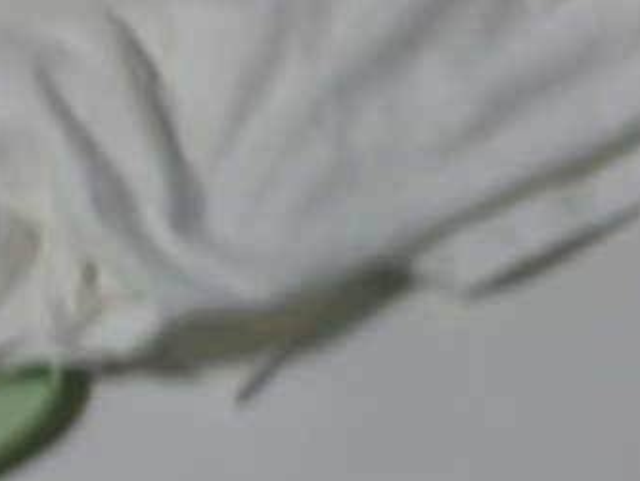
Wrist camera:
Q1. If I'm looking through this camera, how far away is pixel [169, 370] (inches)? Just the number.
A1. 15.1

Q2. How much distance separates the camera from pixel [435, 209] (inches)? Just the number.
A2. 15.5

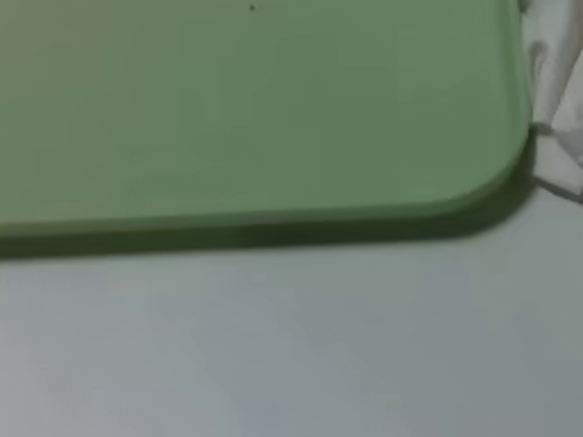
Q3. If I'm looking through this camera, how far away is pixel [522, 318] (inches)? Just the number.
A3. 14.0

Q4. How much distance separates the camera from pixel [484, 311] (inches)? Just the number.
A4. 14.1

